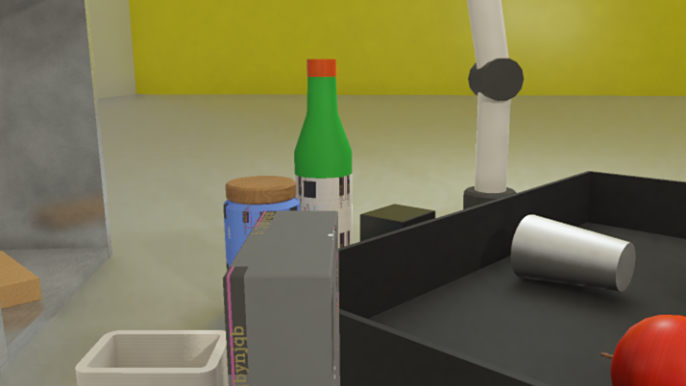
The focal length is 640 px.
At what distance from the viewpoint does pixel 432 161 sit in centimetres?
144.7

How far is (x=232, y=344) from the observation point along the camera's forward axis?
0.22 m

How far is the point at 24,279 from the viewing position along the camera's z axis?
584 mm

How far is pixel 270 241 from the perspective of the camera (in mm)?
253

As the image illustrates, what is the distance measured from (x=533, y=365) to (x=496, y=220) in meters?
0.25

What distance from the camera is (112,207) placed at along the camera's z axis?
3.368 feet

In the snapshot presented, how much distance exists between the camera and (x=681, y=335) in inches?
14.54

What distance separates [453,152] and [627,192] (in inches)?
29.49

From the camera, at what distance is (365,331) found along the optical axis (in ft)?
1.27

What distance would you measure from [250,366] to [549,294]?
473 mm

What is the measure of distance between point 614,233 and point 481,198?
0.18 meters

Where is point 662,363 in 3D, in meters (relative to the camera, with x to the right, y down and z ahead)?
(0.182, 0.097, 0.364)

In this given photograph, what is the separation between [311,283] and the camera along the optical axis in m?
0.21

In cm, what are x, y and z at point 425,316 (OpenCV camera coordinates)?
(7.4, 11.2, 57.7)

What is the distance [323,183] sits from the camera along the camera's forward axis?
2.093ft

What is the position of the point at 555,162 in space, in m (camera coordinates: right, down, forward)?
(0.470, -0.067, 1.417)
